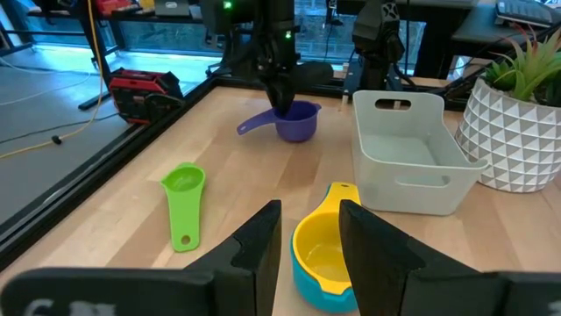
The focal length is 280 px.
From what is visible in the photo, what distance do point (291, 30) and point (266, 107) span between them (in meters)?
0.21

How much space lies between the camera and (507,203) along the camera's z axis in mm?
369

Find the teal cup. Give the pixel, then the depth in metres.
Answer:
[307, 283], 0.233 metres

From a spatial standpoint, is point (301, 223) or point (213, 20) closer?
point (301, 223)

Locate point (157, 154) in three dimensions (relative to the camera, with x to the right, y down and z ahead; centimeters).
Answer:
(-20.5, -1.1, 46.1)

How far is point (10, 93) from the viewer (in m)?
3.00

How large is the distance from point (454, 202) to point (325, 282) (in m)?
0.21

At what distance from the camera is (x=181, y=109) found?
56.5cm

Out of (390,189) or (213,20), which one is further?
(213,20)

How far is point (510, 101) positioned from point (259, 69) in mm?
318

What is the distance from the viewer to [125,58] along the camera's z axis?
3.56m

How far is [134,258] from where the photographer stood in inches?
11.96

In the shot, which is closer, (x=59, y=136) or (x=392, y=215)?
(x=392, y=215)

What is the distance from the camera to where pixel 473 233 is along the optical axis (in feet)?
1.08

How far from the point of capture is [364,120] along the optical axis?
0.48 metres

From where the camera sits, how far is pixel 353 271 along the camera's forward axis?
0.09 meters

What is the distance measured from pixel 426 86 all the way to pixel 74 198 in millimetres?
681

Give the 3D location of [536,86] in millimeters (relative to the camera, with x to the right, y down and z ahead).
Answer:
(296, -87, 327)
